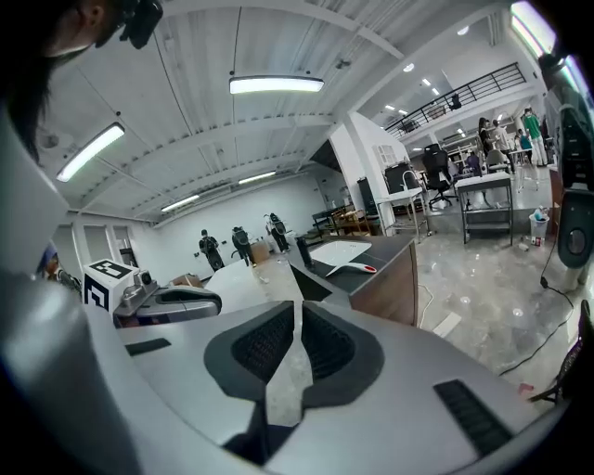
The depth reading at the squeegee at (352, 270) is 0.57 metres.
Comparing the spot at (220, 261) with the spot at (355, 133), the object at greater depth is the spot at (220, 261).
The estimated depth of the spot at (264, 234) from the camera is 5.19 metres.
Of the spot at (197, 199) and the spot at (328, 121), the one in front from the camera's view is the spot at (328, 121).
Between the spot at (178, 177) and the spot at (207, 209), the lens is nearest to the spot at (178, 177).
